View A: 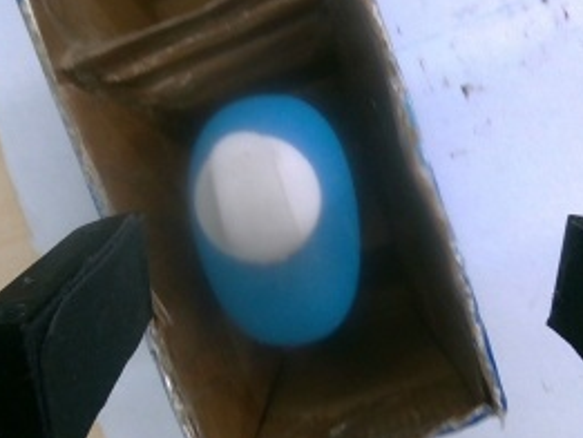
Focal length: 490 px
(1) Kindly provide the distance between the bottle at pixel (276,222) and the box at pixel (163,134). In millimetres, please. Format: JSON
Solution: {"answer_mm": 123}
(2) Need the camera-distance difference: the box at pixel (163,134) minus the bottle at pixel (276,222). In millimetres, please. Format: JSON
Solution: {"answer_mm": 103}
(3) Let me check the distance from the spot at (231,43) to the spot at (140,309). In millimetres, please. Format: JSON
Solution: {"answer_mm": 132}
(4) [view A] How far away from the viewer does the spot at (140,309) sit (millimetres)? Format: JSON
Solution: {"answer_mm": 93}
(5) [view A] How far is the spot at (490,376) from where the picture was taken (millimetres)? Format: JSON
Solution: {"answer_mm": 145}
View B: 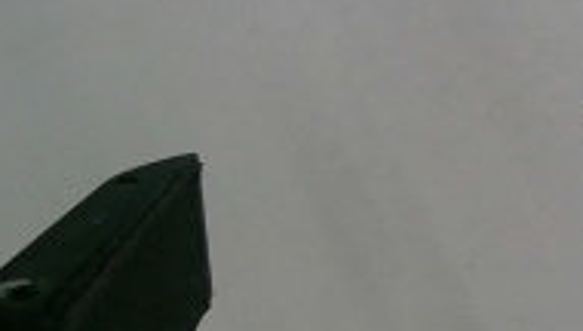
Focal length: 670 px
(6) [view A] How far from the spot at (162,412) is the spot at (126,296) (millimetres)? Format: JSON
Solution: {"answer_mm": 273}
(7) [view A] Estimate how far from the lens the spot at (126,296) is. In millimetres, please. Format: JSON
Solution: {"answer_mm": 87}
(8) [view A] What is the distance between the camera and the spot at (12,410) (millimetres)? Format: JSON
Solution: {"answer_mm": 63}
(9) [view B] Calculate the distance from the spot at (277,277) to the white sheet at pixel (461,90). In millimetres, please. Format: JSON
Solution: {"answer_mm": 100}
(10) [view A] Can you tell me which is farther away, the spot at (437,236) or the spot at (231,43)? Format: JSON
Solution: {"answer": "spot at (231,43)"}
